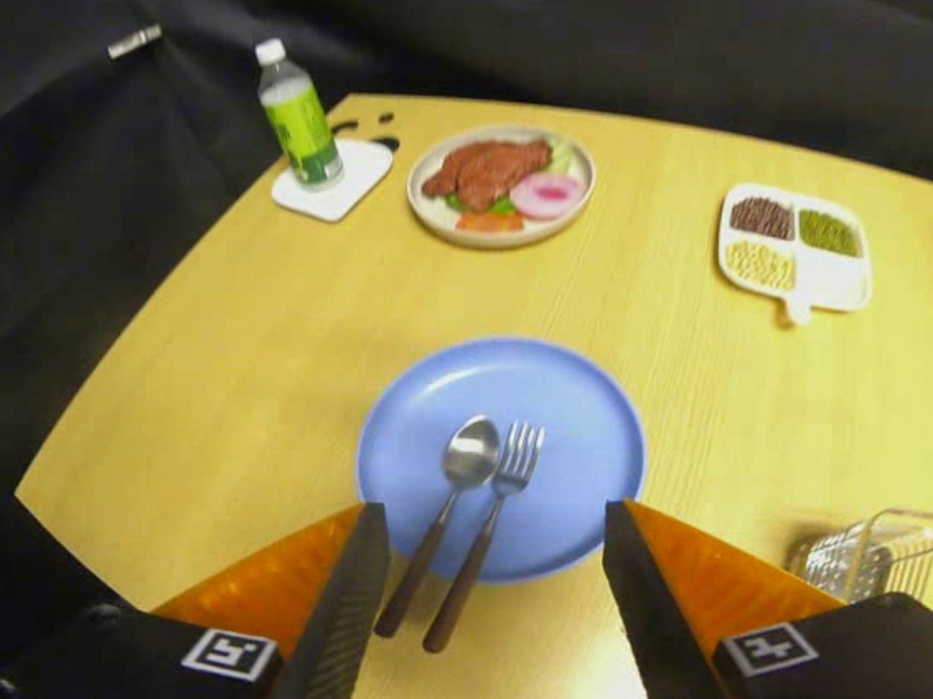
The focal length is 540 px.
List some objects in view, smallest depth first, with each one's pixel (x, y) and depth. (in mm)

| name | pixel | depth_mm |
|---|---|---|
| blue plate | [592, 455] | 370 |
| silver spoon | [470, 457] | 375 |
| silver fork | [523, 444] | 381 |
| white divided tray | [825, 279] | 455 |
| green plastic bottle | [287, 94] | 517 |
| plate of food | [495, 187] | 573 |
| white square coaster | [365, 164] | 659 |

